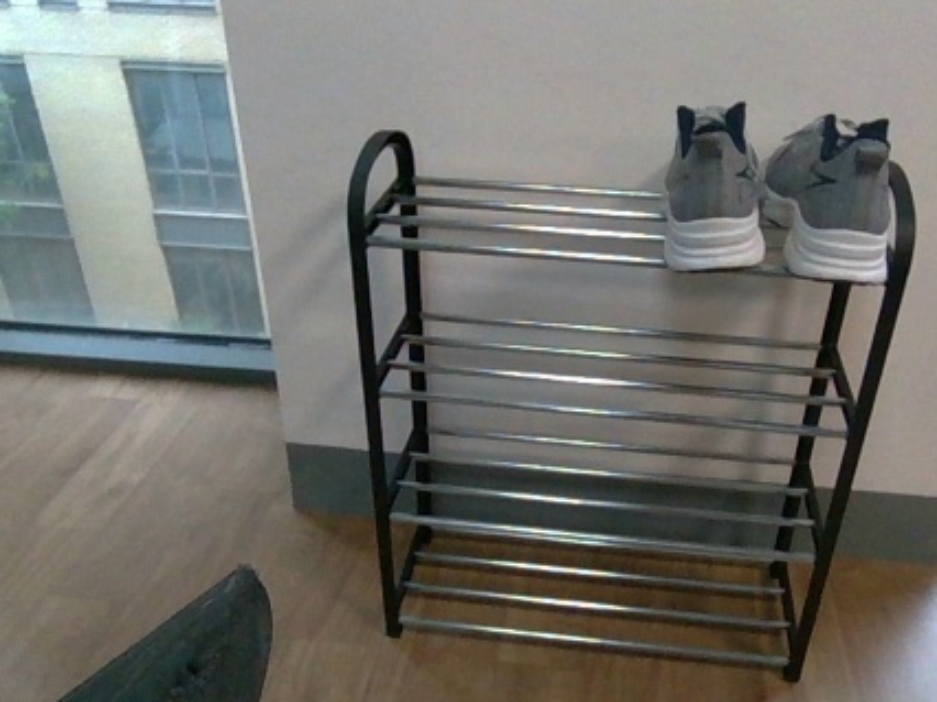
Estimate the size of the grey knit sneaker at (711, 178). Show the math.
Real size: about 12.6 cm
Edge pixels: (709, 109), (715, 268)
Size in the image = sqrt((715 - 709)^2 + (268 - 109)^2) = 159 px
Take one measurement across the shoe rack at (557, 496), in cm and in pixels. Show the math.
Real size: about 50.9 cm
Edge pixels: (364, 390), (869, 424)
Size in the image = sqrt((869 - 364)^2 + (424 - 390)^2) = 506 px
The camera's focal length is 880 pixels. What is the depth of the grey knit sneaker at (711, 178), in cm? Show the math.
Distance = focal length * real size / size in the image = 880 * 12.6 / 159 = 69.7 cm
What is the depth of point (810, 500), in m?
1.00
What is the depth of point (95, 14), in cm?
131.0
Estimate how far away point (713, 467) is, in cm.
109.9
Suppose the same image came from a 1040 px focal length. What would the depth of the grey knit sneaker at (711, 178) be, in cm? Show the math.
Distance = focal length * real size / size in the image = 1040 * 12.6 / 159 = 82.4 cm
